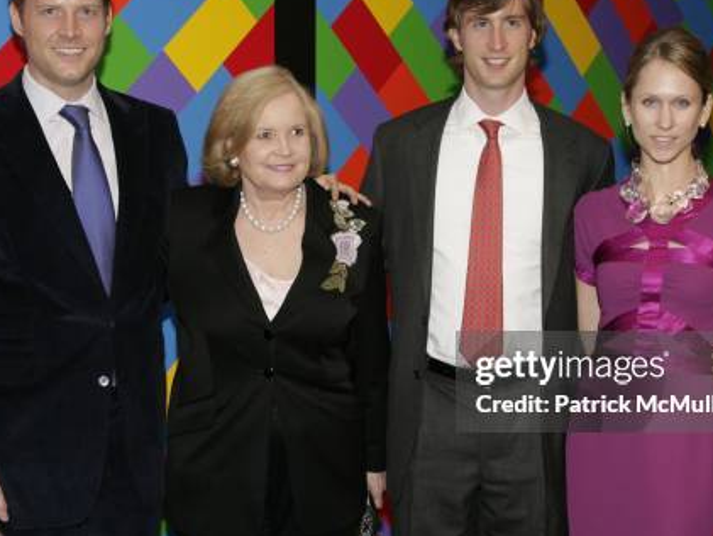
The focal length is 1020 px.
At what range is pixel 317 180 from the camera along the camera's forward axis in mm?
2467

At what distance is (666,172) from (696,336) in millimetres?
392

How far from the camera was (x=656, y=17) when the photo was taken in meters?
4.51

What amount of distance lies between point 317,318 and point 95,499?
2.06ft

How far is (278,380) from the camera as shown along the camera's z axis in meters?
2.22

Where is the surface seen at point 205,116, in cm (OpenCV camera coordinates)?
(-47, -47, 316)

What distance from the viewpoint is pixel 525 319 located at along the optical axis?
2.57m

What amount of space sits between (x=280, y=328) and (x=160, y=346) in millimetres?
338

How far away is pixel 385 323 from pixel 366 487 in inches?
15.5

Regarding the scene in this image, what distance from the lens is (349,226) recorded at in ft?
7.72

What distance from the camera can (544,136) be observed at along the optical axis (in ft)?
8.60

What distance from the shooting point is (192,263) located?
2.25 meters

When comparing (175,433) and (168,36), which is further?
(168,36)

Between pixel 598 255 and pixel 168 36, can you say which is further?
pixel 168 36

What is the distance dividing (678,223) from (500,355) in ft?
1.76

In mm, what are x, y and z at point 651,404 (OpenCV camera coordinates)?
(689, 319, 2374)

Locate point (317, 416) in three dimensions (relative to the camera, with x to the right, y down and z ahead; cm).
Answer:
(-9, 33, 225)

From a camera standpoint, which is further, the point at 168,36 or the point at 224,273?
the point at 168,36

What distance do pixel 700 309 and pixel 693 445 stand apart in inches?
12.3

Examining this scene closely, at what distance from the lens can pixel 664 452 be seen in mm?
2346

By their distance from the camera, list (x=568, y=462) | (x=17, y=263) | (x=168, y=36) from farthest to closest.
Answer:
(x=168, y=36), (x=568, y=462), (x=17, y=263)

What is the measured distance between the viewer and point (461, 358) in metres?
2.55

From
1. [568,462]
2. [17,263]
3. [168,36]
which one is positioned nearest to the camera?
[17,263]
